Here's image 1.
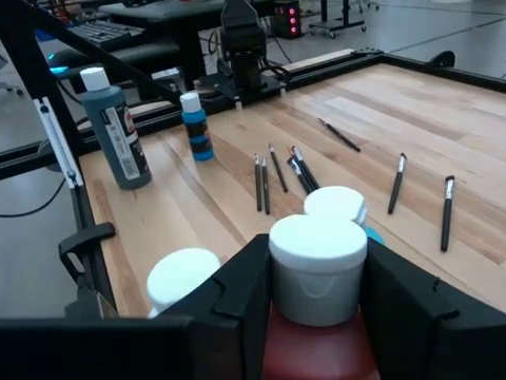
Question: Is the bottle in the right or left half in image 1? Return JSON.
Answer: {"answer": "left"}

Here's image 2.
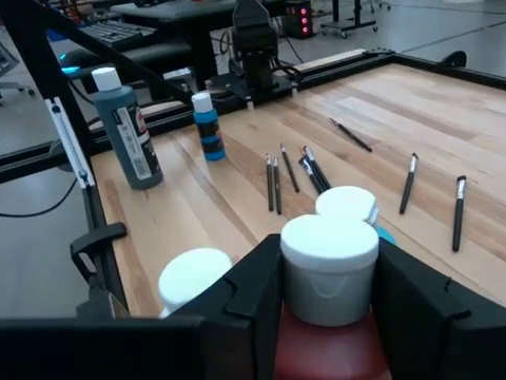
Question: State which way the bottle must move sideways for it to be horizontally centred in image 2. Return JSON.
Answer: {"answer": "right"}

